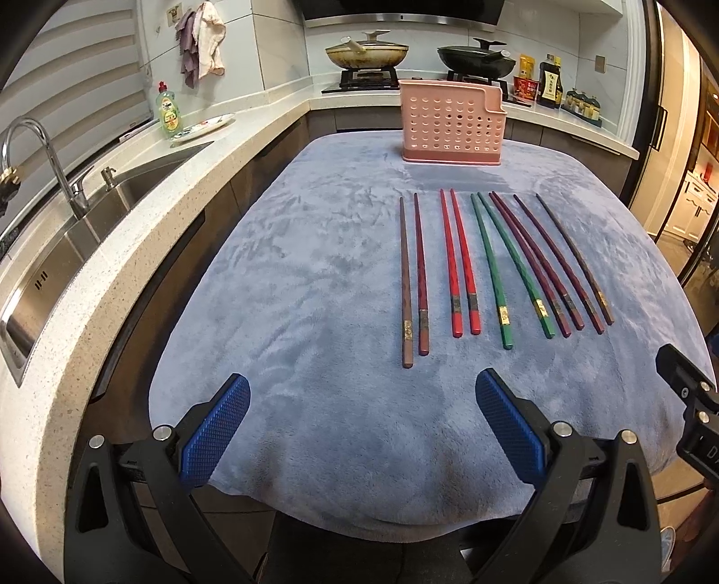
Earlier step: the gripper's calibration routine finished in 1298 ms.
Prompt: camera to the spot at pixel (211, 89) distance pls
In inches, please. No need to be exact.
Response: 26 inches.

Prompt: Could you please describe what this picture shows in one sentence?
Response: Several coloured chopsticks are laid out in a row on a soft blue-grey covering, with a pink perforated basket behind them and two black gripper jaws with blue pads in the foreground.

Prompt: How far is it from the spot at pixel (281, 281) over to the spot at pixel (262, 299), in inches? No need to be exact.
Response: Approximately 1 inch.

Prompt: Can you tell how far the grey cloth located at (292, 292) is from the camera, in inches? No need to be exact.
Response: Somewhere near 10 inches.

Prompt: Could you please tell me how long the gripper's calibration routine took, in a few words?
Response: It took 1298 ms.

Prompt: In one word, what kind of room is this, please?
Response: Kitchen

